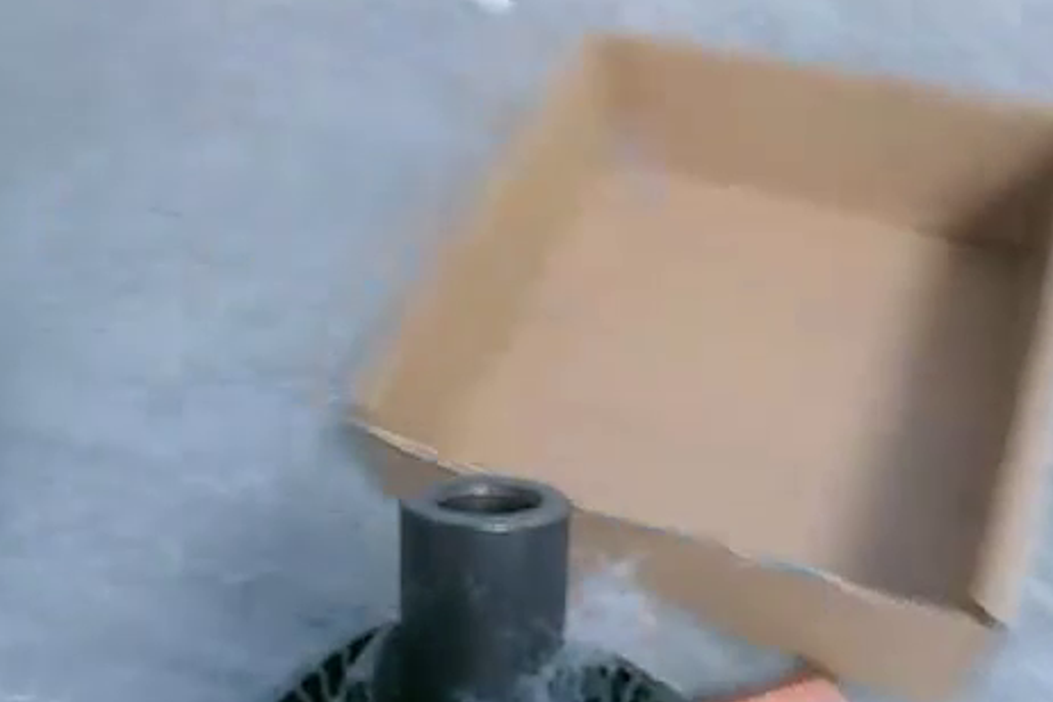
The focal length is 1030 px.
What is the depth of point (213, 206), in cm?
37.6
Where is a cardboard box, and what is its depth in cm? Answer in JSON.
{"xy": [746, 304], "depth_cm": 31.5}
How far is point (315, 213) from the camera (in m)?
0.37
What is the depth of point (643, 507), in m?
0.28
